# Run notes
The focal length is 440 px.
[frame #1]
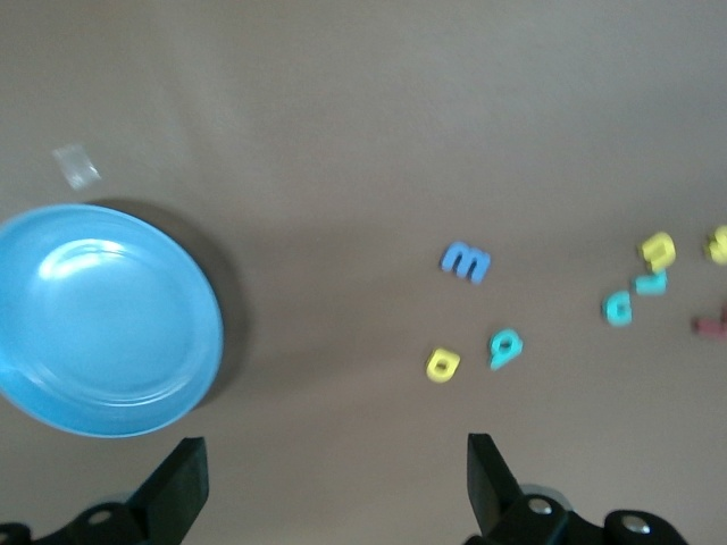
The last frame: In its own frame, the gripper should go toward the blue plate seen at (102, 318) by 21.2 cm left and 1.0 cm up.
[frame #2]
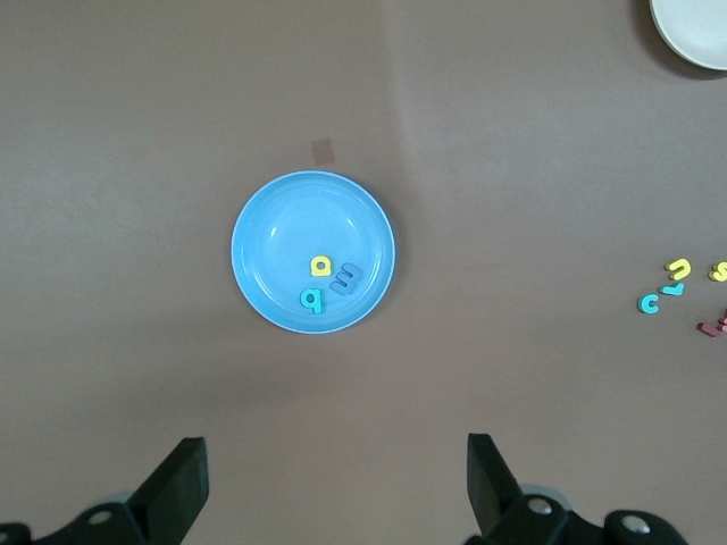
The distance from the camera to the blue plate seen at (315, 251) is 55.0 cm.
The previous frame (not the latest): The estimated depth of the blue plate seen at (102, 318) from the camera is 36.7 cm.
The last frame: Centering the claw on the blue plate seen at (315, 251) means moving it 5.5 cm left and 6.0 cm up.
